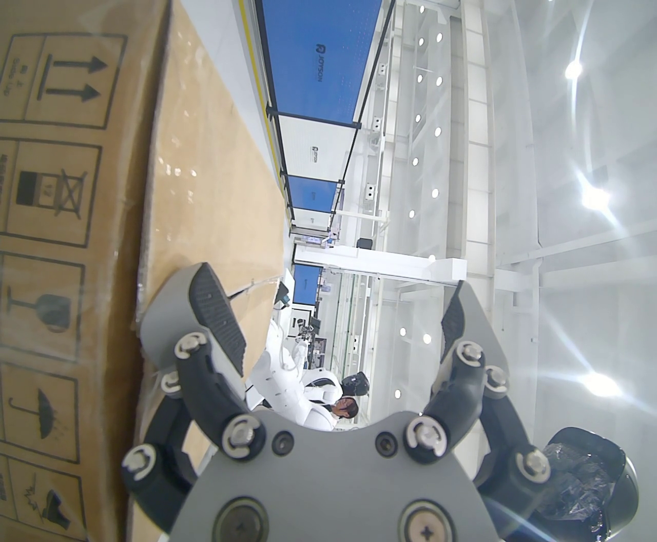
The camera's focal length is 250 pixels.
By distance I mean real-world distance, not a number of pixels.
pixel (306,49) → pixel (268,356) length	2.7 meters
pixel (268,356) distance from lens	0.5 meters
farthest of pixel (461,422) and pixel (339,363)	Pixel (339,363)
pixel (426,276) or pixel (306,49) nearer camera	Pixel (306,49)
pixel (457,200) depth value	5.5 meters
lens-to-pixel (563,321) distance	3.6 meters
true distance pixel (339,363) to pixel (457,200)	5.1 meters
